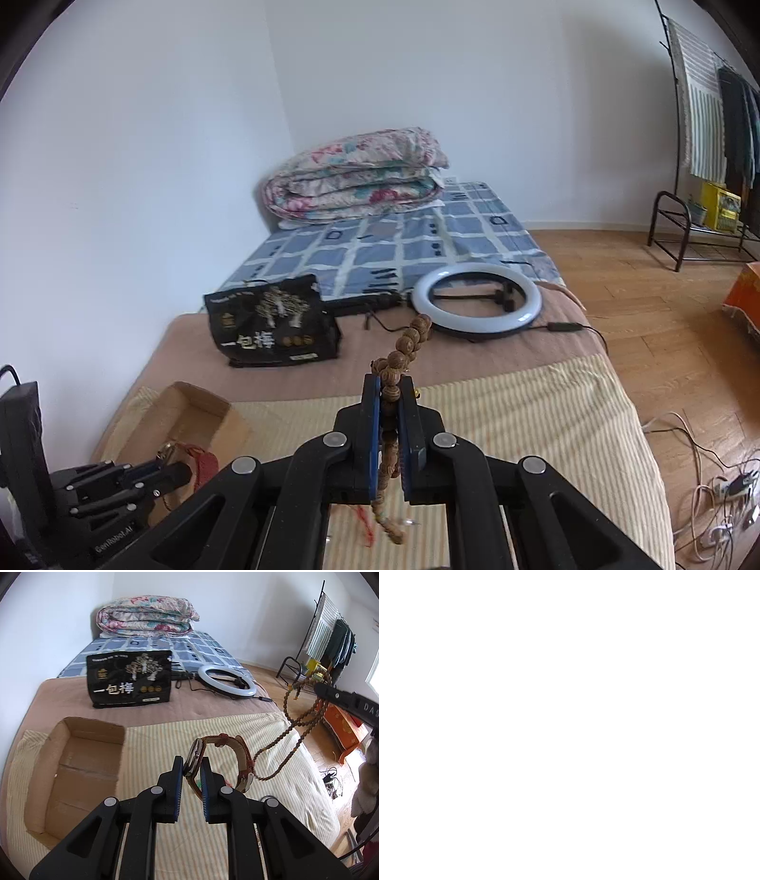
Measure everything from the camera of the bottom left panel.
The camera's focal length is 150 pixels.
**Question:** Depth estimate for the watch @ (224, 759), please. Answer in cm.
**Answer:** I'd estimate 34.1 cm.

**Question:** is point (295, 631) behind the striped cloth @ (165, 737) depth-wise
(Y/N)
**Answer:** Y

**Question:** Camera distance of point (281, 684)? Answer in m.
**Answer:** Maybe 1.646 m.

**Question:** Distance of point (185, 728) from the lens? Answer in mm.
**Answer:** 384 mm.

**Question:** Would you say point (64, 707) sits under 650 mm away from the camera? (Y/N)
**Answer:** Y

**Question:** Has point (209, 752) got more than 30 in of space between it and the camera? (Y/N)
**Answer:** N

